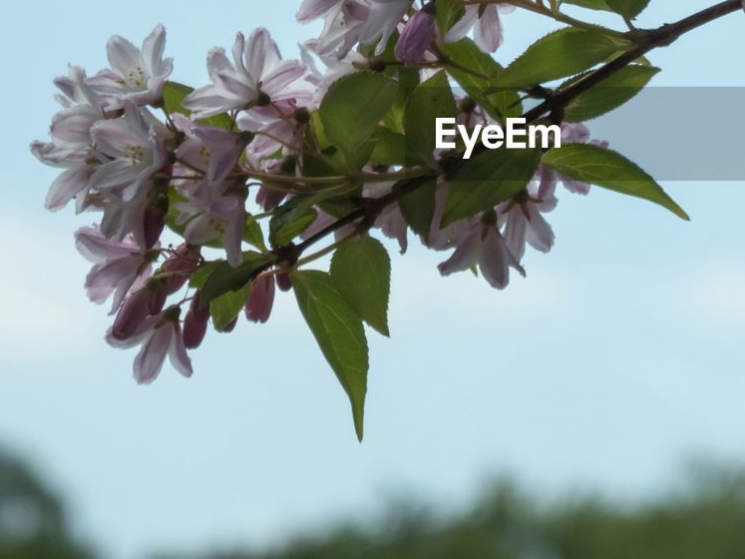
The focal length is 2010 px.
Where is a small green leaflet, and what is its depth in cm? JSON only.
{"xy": [336, 335], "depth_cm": 53.2}
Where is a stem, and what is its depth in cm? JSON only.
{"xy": [702, 20], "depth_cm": 51.8}
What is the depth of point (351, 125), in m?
0.508
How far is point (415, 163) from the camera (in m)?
0.519
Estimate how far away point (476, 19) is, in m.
0.537
